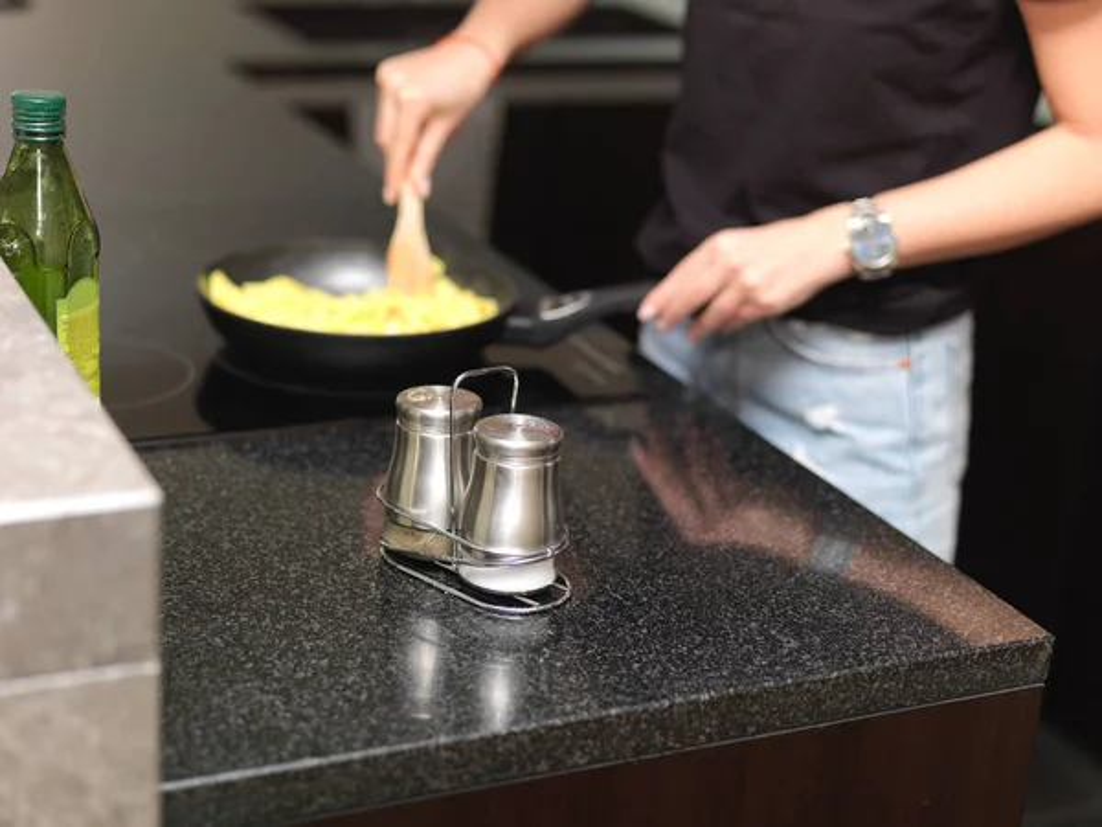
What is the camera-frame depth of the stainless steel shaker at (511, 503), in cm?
100.2
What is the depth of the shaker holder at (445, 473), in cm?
103.1
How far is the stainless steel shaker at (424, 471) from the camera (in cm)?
104.8
